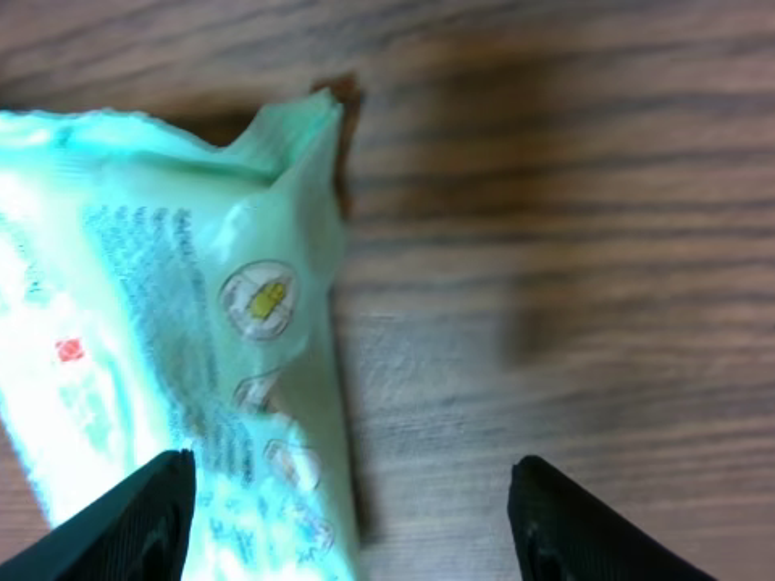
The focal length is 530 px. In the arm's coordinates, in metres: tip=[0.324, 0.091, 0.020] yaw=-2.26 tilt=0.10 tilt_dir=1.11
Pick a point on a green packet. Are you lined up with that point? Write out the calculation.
Green packet: at (136, 244)
Where the gripper would land: (366, 392)
Gap right in the picture ≈ -0.040 m
Gap up in the picture ≈ 0.039 m
Picture right, in the arm's axes = (cos(yaw), sin(yaw)) = (cos(-2.26), sin(-2.26)) = (-0.636, -0.772)
Picture up, in the arm's axes = (-sin(yaw), cos(yaw)) = (0.772, -0.636)
Move = gap right · picture right + gap up · picture up = -0.040 · (-0.636, -0.772) + 0.039 · (0.772, -0.636) = (0.056, 0.006) m
Target = tip + move = (0.324, 0.091) + (0.056, 0.006) = (0.380, 0.097) m
Length of the move = √(0.056² + 0.006²) = 0.056 m
Lined up (within 0.02 m)? 0.056 ≥ 0.02, so no
